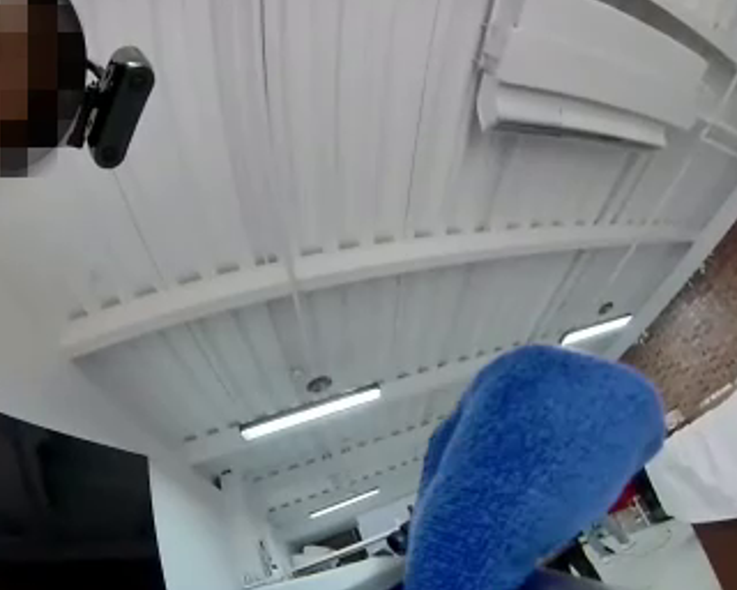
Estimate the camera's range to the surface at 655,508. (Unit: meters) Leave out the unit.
2.83
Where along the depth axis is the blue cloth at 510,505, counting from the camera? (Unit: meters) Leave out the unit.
0.06
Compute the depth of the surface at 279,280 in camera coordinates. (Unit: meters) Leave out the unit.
2.06
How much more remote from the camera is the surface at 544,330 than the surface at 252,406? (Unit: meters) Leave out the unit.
0.60
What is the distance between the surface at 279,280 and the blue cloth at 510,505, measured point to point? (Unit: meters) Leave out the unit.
2.07
